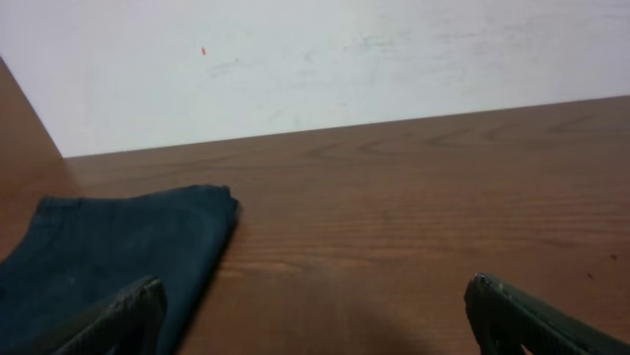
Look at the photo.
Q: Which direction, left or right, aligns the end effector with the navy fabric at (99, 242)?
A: left
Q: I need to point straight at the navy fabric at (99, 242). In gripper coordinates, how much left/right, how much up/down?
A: Left by 0.240 m; down by 0.145 m.
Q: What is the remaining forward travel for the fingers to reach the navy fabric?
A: Approximately 0.212 m.
